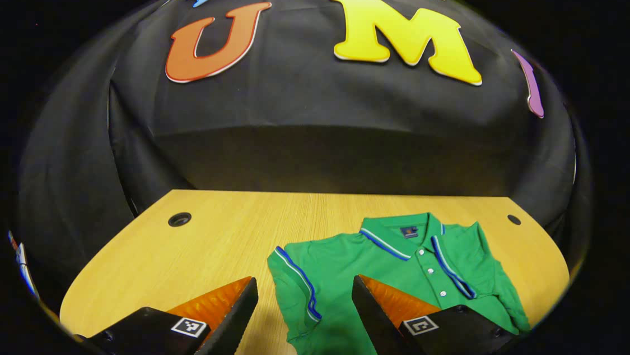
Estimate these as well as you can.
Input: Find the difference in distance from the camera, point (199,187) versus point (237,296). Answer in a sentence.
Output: Depth-wise, point (199,187) exceeds point (237,296) by 13 inches.
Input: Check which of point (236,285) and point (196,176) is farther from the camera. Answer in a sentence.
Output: In this photo, of point (236,285) and point (196,176), the more distant one is point (196,176).
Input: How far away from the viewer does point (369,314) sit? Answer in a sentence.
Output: The distance between the lens and point (369,314) is 3 inches.
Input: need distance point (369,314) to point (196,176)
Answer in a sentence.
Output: In the real scene, point (369,314) and point (196,176) are separated by 19 inches, point to point.
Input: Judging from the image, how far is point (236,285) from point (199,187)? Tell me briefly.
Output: Straight-line distance, point (236,285) to point (199,187): 17 inches.
